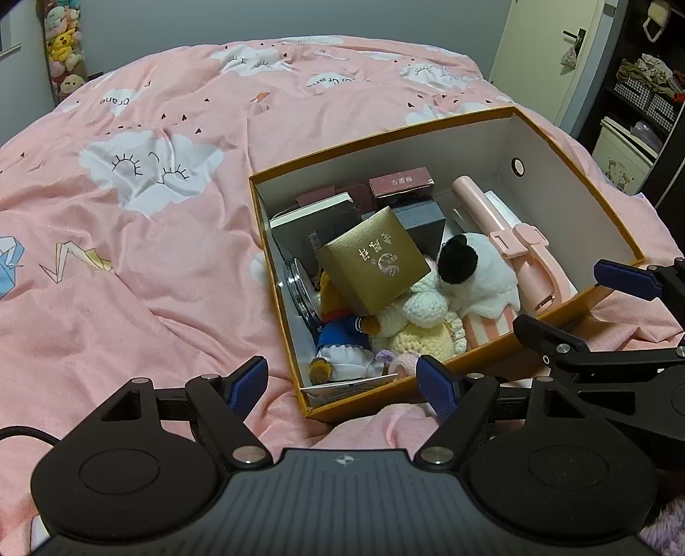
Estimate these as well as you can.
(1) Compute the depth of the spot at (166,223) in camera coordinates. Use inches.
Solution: 14 in
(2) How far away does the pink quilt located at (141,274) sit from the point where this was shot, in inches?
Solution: 12 in
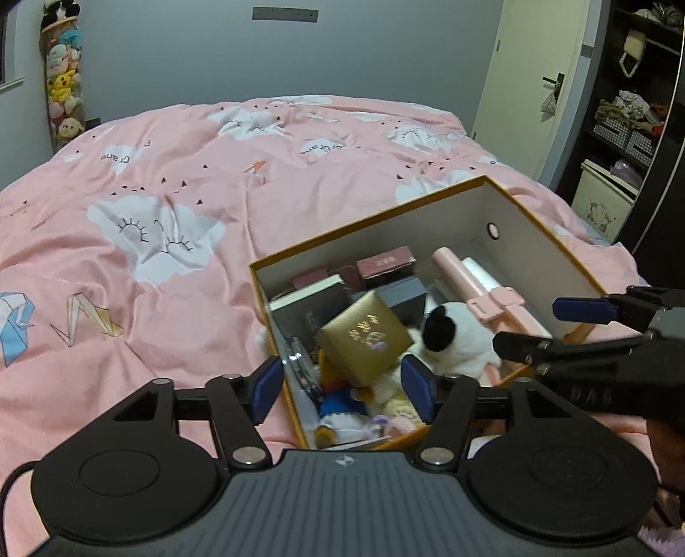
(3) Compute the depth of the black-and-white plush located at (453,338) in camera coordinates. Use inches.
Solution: 11 in
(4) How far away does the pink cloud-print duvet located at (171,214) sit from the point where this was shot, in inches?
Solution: 19 in
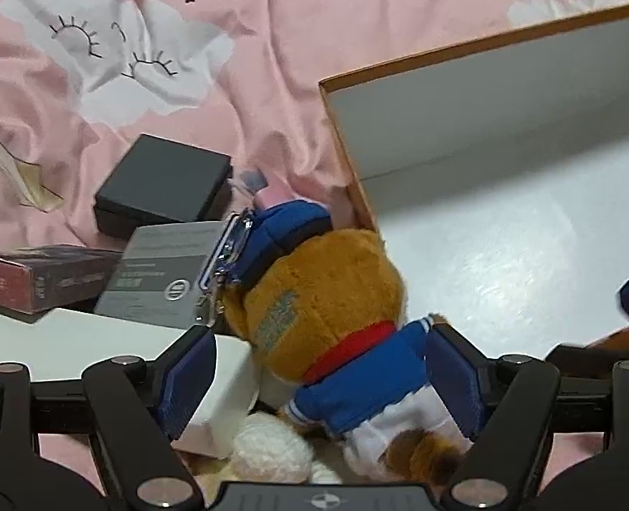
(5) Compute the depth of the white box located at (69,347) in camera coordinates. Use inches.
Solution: 9 in
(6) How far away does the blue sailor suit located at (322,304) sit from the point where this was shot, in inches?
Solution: 8 in
